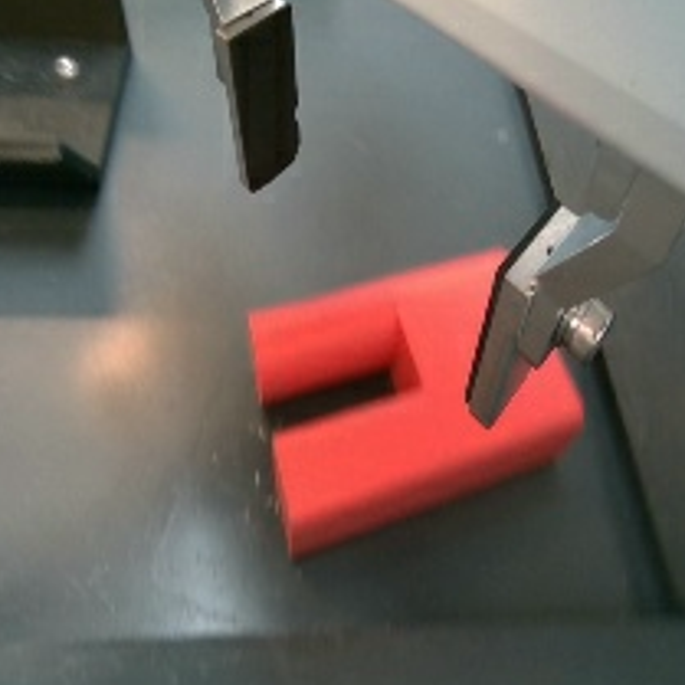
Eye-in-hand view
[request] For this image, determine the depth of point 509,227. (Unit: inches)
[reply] Around 9.2 inches.
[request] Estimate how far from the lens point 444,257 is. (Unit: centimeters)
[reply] It's 22.4 centimeters away.
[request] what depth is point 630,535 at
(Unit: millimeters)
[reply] It's about 173 millimeters away.
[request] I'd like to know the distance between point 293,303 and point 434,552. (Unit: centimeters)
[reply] Estimated: 9.0 centimeters.
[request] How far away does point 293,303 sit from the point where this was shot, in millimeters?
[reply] Looks like 206 millimeters.
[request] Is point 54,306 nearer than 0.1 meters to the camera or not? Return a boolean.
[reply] False
